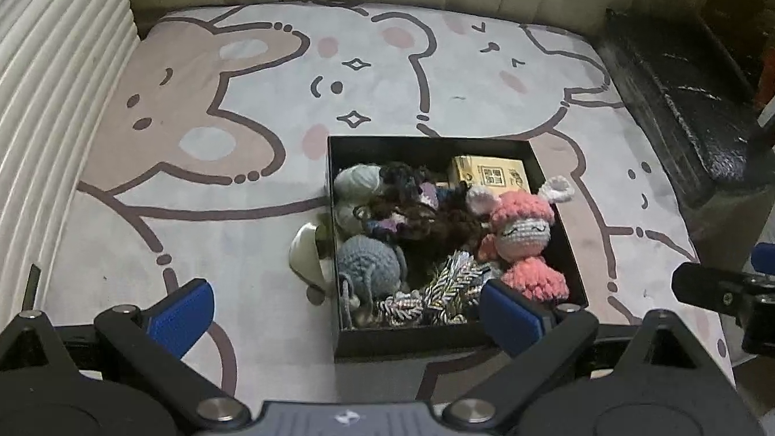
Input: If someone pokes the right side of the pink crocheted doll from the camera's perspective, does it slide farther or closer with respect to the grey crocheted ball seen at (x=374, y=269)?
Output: closer
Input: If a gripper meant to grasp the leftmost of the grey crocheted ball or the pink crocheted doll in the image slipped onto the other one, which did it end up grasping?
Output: the pink crocheted doll
